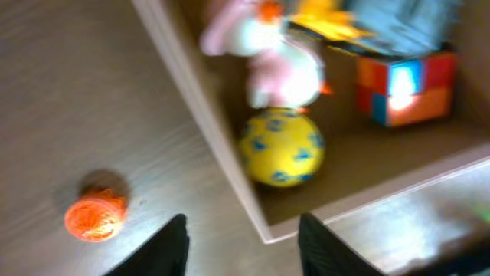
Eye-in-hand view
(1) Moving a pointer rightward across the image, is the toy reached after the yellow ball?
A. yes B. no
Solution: A
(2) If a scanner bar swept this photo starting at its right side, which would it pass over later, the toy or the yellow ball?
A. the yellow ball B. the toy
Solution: A
